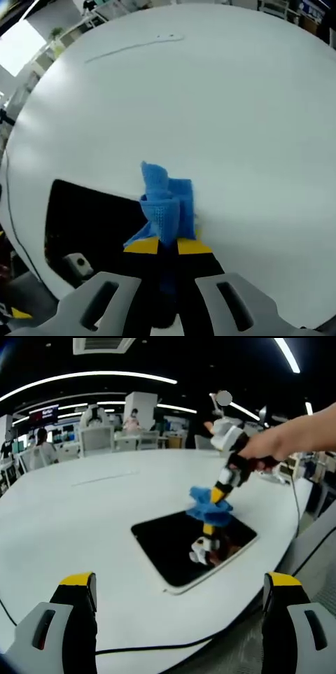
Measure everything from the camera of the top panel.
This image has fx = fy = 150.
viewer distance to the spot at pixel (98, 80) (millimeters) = 250
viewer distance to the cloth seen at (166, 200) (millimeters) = 98
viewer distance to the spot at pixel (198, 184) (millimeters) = 150
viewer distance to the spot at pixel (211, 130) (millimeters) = 164
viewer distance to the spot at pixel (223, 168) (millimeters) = 149
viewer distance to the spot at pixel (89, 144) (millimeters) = 197
